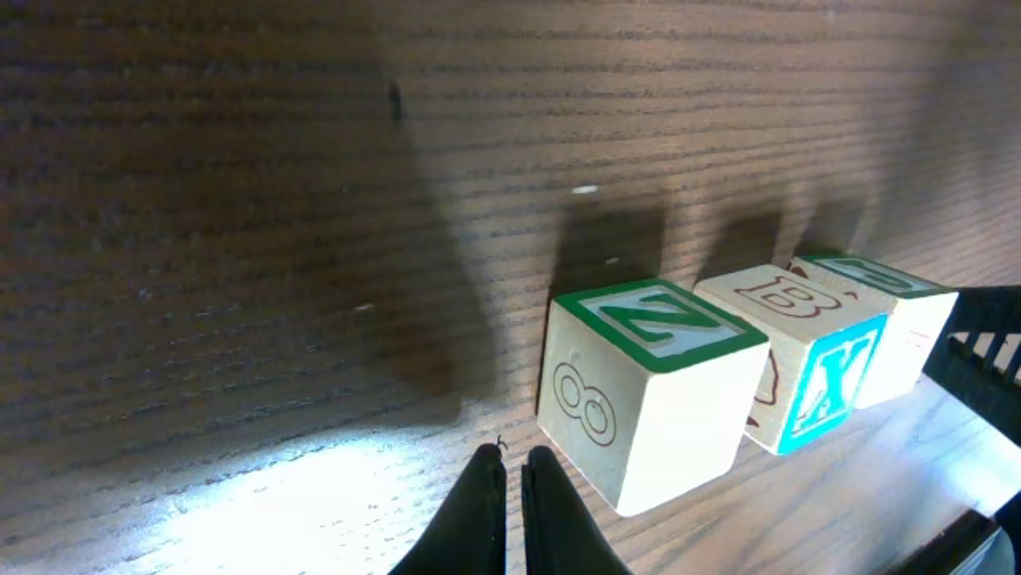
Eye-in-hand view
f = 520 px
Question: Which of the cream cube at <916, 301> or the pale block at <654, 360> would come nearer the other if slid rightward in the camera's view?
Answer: the pale block

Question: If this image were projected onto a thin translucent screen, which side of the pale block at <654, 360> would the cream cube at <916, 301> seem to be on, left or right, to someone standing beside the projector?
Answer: right

